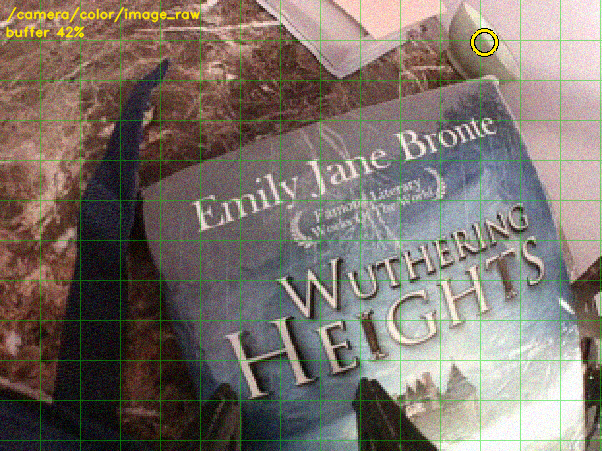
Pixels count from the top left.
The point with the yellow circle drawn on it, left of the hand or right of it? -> Right.
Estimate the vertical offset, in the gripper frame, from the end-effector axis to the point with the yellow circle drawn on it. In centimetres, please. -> Up: 15.8 cm.
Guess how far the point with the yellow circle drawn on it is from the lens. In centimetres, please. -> 25.7 cm.
